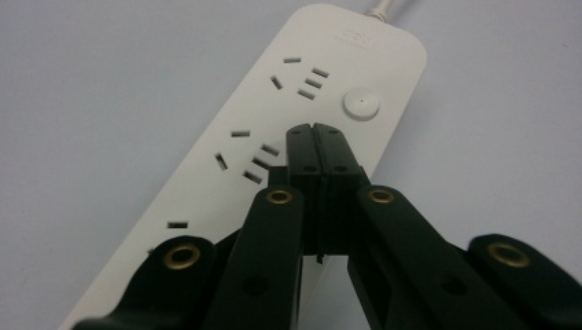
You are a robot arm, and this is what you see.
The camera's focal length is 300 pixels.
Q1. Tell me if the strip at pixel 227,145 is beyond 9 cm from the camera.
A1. yes

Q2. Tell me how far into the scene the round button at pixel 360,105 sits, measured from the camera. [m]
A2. 0.120 m

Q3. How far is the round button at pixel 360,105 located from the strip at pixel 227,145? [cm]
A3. 5.6 cm

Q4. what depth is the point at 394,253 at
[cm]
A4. 5.8 cm

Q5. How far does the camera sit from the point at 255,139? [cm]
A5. 11.8 cm

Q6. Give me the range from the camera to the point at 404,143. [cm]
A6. 15.1 cm

